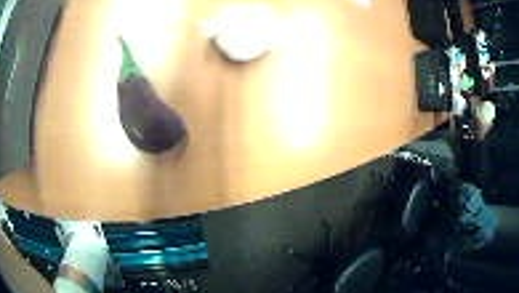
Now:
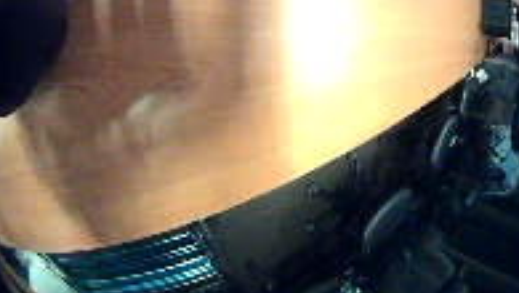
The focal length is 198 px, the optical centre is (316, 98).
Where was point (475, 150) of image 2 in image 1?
[447, 211]
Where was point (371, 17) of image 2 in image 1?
[295, 125]
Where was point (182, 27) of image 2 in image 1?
[216, 134]
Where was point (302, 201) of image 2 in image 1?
[280, 264]
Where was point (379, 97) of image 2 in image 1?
[303, 164]
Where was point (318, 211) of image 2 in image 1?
[296, 274]
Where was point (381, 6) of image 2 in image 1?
[302, 119]
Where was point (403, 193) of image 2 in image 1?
[374, 251]
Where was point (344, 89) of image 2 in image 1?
[280, 159]
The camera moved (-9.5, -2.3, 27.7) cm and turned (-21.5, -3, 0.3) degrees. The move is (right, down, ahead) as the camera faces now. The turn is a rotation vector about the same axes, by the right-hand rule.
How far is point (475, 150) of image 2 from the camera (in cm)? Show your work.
Same point in image 1: (447, 211)
Lens distortion: too large to triangulate
Estimated depth ≈ 148.7 cm
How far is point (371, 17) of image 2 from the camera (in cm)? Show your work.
Same point in image 1: (295, 125)
Lens distortion: too large to triangulate
Estimated depth ≈ 22.6 cm
